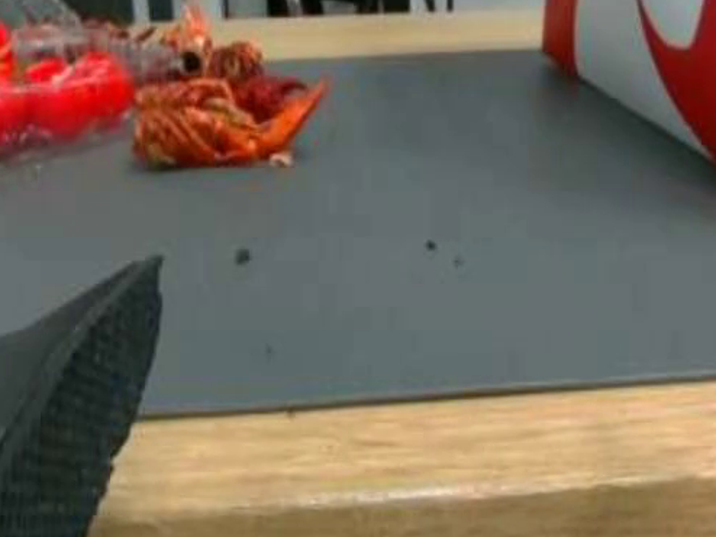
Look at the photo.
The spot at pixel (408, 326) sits 0.19 m from the camera.
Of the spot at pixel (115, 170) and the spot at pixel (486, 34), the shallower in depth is the spot at pixel (115, 170).
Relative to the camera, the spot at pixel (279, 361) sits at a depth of 0.18 m.
